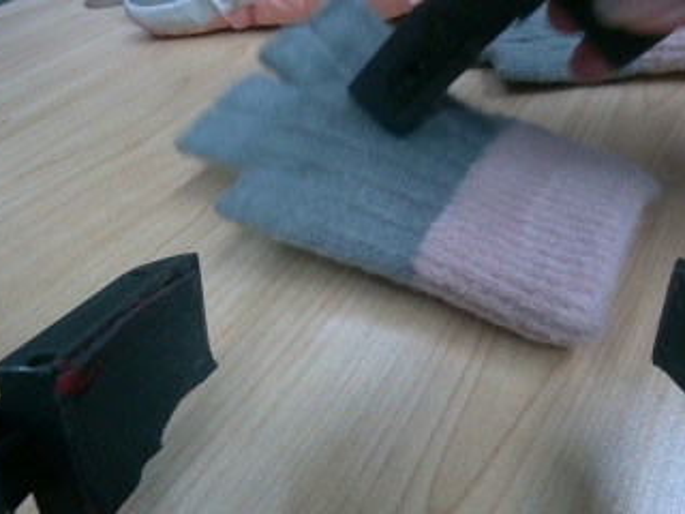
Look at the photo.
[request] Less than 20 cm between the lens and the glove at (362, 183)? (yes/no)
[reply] Yes.
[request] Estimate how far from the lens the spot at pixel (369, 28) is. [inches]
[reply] 7.2 in.
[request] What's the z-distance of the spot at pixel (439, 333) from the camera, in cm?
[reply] About 13.5 cm.
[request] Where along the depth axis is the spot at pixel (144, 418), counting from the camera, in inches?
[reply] 3.0 in, roughly.
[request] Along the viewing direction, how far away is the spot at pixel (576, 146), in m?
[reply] The spot at pixel (576, 146) sits about 0.157 m away.
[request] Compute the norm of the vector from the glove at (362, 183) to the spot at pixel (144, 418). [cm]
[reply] The distance is about 10.2 cm.
